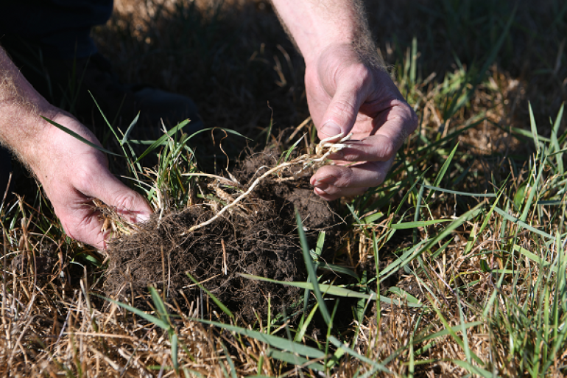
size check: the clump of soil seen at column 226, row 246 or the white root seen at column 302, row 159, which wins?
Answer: The clump of soil.
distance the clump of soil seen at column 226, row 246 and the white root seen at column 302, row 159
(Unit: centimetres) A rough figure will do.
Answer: 11 centimetres.
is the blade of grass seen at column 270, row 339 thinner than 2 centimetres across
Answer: Yep.
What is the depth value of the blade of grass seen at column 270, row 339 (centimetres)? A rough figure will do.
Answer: 38 centimetres.
